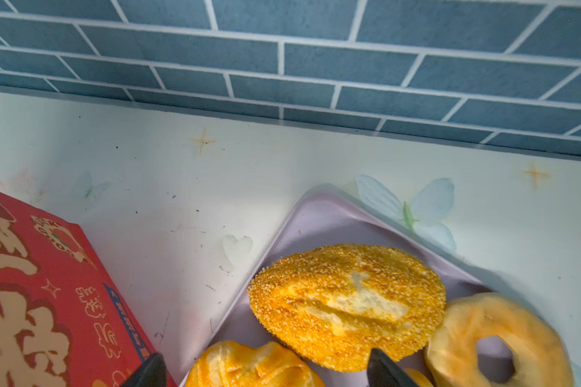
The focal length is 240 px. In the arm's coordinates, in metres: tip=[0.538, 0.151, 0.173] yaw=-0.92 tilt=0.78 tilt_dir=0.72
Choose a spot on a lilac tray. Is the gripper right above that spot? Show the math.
Lilac tray: at (326, 219)
Where the gripper would land: (270, 333)
Error right in the image ≈ 0.062 m
Error up in the image ≈ 0.105 m
Image right, in the arm's axes = (cos(yaw), sin(yaw)) = (cos(-0.92), sin(-0.92)) = (0.606, -0.796)
Image up, in the arm's axes = (-sin(yaw), cos(yaw)) = (0.796, 0.606)
Move = error right * image right + error up * image up = 0.062 * (0.606, -0.796) + 0.105 * (0.796, 0.606) = (0.121, 0.014) m
Target = tip + move = (0.538, 0.151) + (0.121, 0.014) = (0.659, 0.165) m
Distance to move = sqrt(0.121^2 + 0.014^2) = 0.122 m
Lined up (within 0.02 m)? 0.122 >= 0.02, so no
